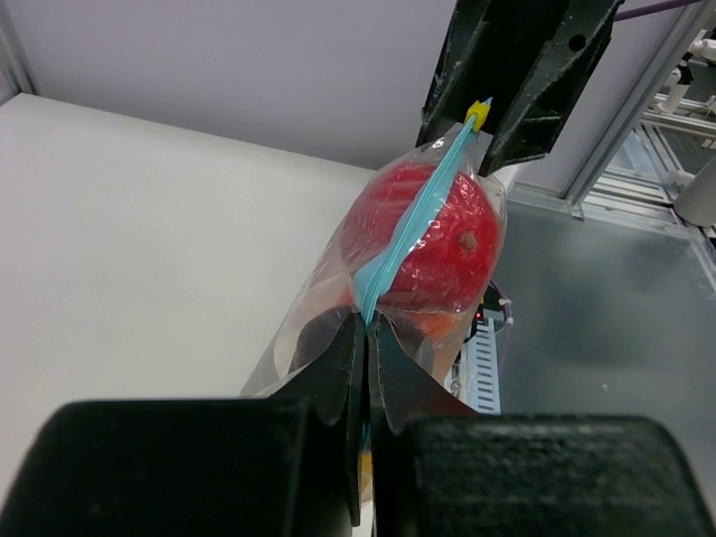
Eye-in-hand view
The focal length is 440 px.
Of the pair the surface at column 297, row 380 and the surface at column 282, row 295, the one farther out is the surface at column 282, row 295.
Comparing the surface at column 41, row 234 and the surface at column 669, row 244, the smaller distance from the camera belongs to the surface at column 41, row 234.
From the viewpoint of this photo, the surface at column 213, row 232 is 62 cm away.
